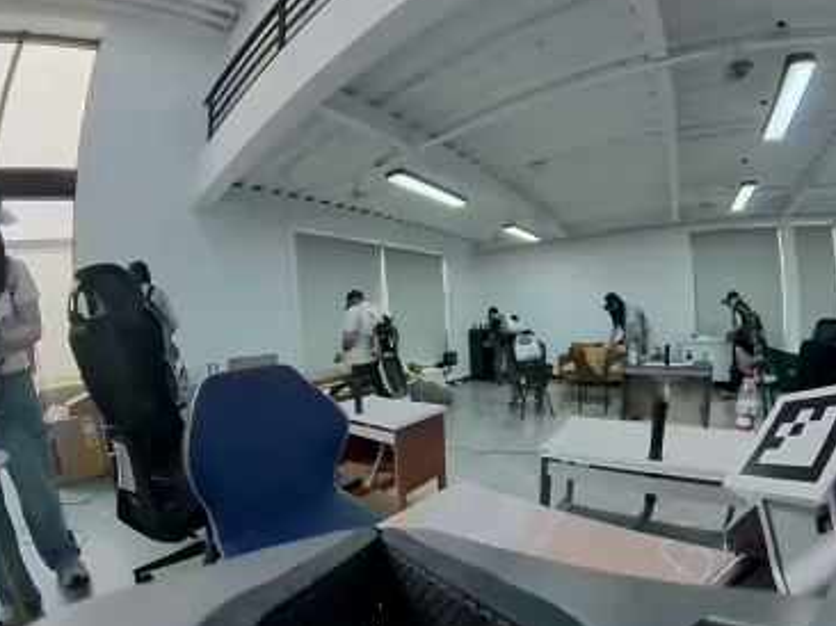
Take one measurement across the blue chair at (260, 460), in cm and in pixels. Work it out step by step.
Actual size ≈ 43.5 cm
Endpoints: (190, 483), (349, 431)
Apparent size = √((349 - 190)² + (483 - 431)²) = 167 px
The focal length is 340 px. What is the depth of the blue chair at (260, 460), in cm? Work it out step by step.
Depth = focal length × actual size / apparent size = 340 × 43.5 / 167 = 88.6 cm
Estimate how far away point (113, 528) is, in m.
1.44
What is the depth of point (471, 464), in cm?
271.3
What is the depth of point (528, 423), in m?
3.61
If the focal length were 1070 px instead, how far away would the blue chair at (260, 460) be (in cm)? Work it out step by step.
Depth = focal length × actual size / apparent size = 1070 × 43.5 / 167 = 278.7 cm
